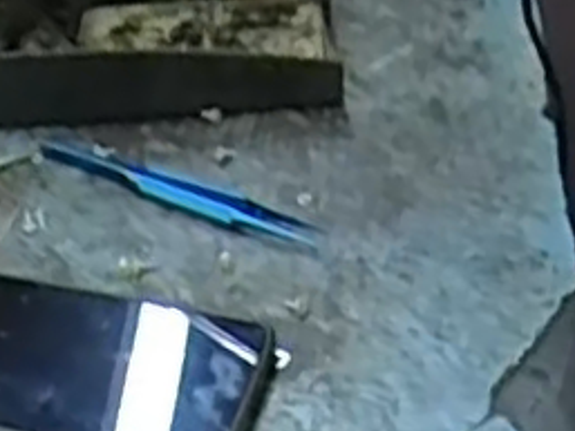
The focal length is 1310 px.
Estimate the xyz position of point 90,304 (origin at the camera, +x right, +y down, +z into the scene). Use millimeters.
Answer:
(-72, 33, 475)

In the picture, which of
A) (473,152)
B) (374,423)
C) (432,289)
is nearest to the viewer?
(374,423)

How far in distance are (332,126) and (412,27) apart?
9.4 centimetres

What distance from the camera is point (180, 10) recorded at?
621 millimetres

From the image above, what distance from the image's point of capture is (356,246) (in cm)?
51.0

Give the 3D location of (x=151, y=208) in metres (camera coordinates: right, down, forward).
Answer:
(-0.056, -0.003, 0.532)

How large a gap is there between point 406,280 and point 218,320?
0.074m

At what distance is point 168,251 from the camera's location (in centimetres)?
51.2

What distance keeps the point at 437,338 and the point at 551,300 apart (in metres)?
0.045

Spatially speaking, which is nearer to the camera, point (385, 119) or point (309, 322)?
point (309, 322)

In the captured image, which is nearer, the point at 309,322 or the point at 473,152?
the point at 309,322

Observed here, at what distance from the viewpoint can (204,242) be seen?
20.28 inches

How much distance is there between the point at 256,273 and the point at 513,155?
0.130m

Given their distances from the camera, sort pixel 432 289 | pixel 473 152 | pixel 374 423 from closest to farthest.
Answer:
pixel 374 423
pixel 432 289
pixel 473 152

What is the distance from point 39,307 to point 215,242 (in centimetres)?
7.8

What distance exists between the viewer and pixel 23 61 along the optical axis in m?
0.568

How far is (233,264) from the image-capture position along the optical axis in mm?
504

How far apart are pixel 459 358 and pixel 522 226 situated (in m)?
0.080

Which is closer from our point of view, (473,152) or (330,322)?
(330,322)

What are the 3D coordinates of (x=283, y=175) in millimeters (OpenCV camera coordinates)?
(-2, -17, 546)

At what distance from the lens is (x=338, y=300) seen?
48.8 centimetres

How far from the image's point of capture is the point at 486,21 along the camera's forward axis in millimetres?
658

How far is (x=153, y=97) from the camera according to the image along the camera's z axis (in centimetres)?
58.0
